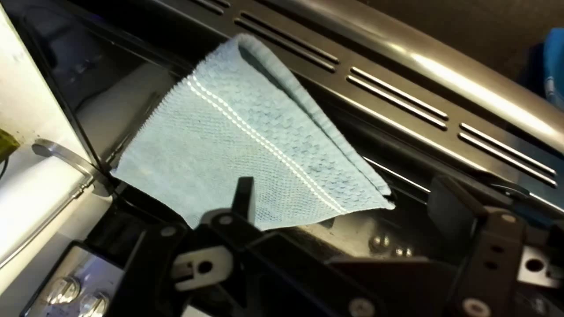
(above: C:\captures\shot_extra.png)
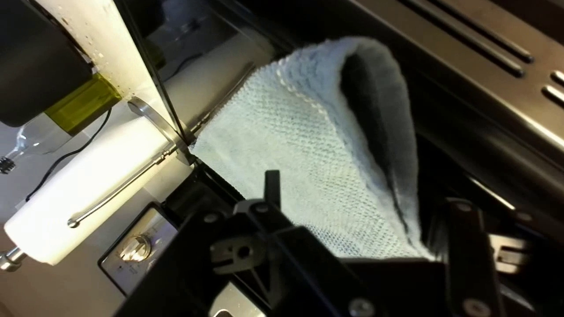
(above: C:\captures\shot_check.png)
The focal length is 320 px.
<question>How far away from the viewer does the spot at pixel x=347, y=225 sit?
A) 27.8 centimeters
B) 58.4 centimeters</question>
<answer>A</answer>
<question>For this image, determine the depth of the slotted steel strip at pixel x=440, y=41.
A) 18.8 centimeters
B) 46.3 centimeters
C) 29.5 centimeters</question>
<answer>A</answer>
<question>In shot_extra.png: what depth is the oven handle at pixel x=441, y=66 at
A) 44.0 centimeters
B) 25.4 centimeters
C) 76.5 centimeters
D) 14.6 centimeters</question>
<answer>B</answer>
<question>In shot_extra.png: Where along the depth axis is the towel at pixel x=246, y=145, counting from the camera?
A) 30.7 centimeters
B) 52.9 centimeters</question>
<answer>A</answer>
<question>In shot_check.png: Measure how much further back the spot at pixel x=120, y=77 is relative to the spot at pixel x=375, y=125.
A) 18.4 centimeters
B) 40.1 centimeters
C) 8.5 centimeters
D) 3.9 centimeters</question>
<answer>B</answer>
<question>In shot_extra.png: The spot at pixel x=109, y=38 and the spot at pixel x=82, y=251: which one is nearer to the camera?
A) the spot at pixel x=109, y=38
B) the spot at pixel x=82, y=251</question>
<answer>A</answer>
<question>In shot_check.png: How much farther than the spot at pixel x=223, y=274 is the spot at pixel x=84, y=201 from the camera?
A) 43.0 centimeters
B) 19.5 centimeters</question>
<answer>A</answer>
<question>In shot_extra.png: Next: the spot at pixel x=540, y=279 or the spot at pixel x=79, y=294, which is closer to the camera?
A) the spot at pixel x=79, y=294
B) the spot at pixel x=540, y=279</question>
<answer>B</answer>
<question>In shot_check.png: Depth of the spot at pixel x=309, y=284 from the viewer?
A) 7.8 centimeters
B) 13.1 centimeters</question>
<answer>A</answer>
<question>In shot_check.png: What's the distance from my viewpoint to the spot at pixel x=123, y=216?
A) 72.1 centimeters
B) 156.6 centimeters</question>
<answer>A</answer>
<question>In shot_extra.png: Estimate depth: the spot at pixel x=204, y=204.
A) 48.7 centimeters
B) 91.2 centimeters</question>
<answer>A</answer>
